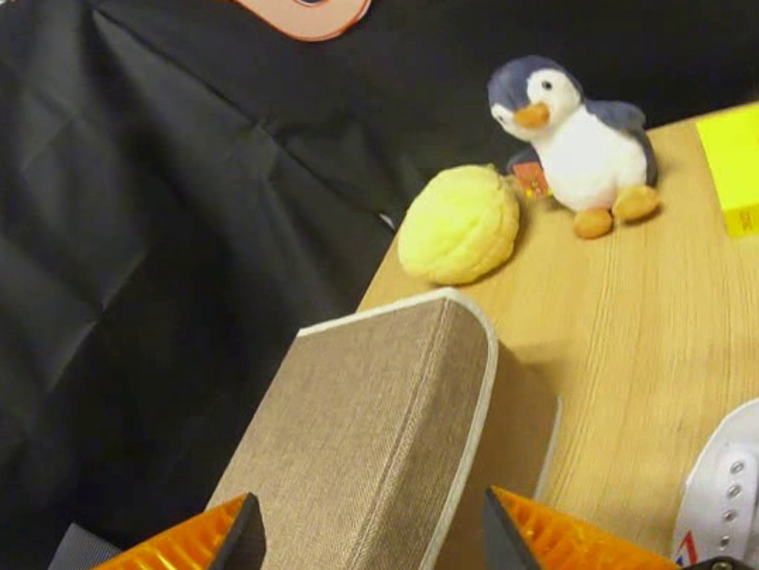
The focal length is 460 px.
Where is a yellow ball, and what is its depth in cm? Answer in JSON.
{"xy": [459, 225], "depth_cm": 50.6}
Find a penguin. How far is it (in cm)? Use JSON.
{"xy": [581, 144], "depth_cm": 40.8}
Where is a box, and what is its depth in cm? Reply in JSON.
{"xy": [363, 455], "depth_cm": 24.9}
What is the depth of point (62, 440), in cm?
78.4
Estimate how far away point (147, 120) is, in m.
0.915
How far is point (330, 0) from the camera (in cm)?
62.0
